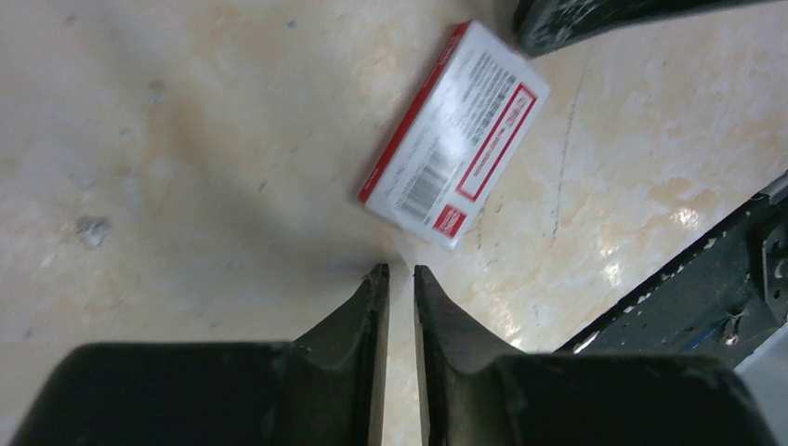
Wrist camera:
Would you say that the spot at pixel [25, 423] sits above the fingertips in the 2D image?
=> no
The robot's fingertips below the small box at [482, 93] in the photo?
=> yes
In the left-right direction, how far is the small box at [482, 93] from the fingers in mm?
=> 27 millimetres to the right
